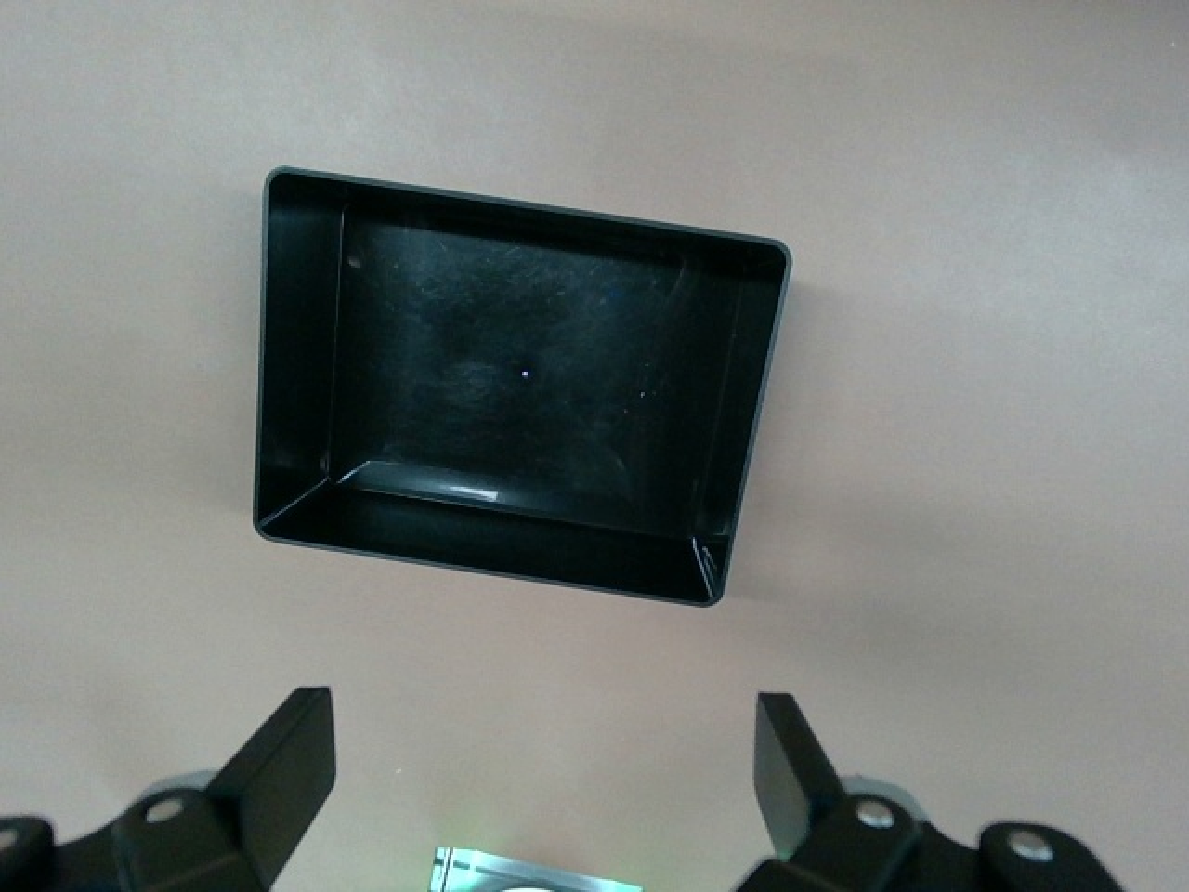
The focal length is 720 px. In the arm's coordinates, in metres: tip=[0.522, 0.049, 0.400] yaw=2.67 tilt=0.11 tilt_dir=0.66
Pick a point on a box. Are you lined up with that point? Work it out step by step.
Box: at (298, 372)
Spot straight below the gripper: (603, 417)
Gap right in the picture ≈ -0.213 m
Gap up in the picture ≈ 0.043 m
Picture right, in the arm's axes = (cos(yaw), sin(yaw)) = (cos(2.67), sin(2.67)) = (-0.891, 0.454)
Picture up, in the arm's axes = (-sin(yaw), cos(yaw)) = (-0.454, -0.891)
Move = gap right × picture right + gap up × picture up = -0.213 × (-0.891, 0.454) + 0.043 × (-0.454, -0.891) = (0.170, -0.135) m
Goal = tip + move = (0.522, 0.049) + (0.170, -0.135) = (0.692, -0.086) m
Distance to move = √(0.170² + (-0.135)²) = 0.217 m
Lined up (within 0.02 m)? 0.217 ≥ 0.02, so no
